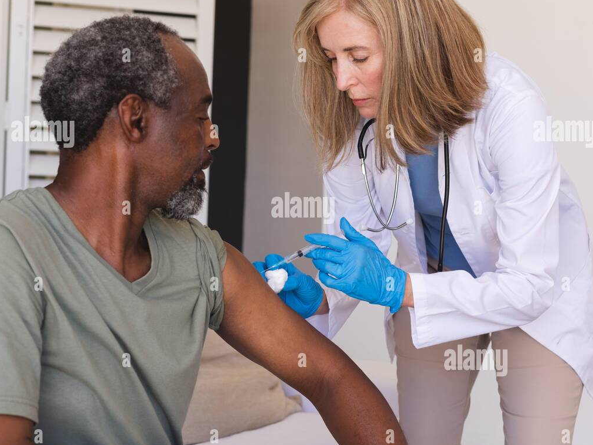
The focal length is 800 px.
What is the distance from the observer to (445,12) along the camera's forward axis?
1436 mm

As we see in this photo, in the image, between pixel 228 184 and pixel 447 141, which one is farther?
pixel 228 184

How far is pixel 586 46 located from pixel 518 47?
0.22 meters

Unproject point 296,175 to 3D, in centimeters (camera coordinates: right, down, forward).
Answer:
(0, -24, 402)

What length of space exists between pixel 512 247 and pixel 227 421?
2.74 ft

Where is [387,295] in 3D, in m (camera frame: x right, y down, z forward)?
(0.16, 0.13, 1.42)

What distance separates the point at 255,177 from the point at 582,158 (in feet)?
6.49

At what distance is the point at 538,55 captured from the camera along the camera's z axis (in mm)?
2693

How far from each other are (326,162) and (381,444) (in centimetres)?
65

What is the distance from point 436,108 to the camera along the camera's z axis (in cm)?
145

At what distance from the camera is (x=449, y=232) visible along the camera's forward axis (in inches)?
62.7

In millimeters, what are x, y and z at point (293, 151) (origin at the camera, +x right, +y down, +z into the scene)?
(-13, -357, 4030)

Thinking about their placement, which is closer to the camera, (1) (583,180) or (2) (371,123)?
(2) (371,123)

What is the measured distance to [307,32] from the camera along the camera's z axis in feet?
4.91

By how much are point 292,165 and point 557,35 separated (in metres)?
1.66

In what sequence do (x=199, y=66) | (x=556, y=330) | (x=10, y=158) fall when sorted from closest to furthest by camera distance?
(x=199, y=66)
(x=556, y=330)
(x=10, y=158)

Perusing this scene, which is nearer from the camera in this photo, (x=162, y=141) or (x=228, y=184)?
(x=162, y=141)

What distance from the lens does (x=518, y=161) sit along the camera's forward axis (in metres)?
1.39

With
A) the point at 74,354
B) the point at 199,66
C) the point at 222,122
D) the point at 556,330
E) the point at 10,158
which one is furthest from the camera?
the point at 222,122

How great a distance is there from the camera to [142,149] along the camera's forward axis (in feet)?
3.76

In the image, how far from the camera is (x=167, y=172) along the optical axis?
1167mm

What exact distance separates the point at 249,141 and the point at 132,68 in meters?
3.15

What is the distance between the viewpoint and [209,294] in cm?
124
